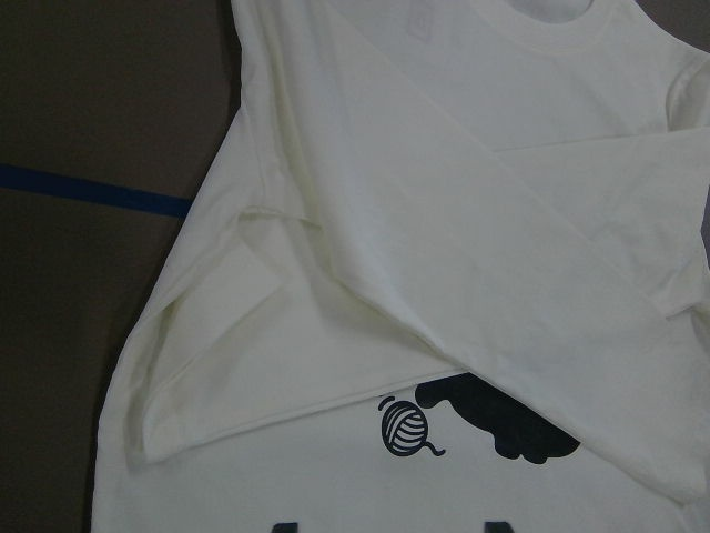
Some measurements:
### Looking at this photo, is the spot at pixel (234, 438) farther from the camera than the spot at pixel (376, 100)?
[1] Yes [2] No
[2]

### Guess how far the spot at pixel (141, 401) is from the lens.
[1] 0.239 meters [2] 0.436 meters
[1]

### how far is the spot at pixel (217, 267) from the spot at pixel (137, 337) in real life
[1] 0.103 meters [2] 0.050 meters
[2]

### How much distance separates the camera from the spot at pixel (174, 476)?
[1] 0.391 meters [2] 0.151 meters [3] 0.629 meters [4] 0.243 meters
[4]

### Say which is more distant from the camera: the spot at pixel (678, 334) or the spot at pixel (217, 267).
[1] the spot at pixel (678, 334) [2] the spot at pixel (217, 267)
[1]

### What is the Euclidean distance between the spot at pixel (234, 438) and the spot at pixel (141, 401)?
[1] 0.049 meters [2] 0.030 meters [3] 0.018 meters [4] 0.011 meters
[1]

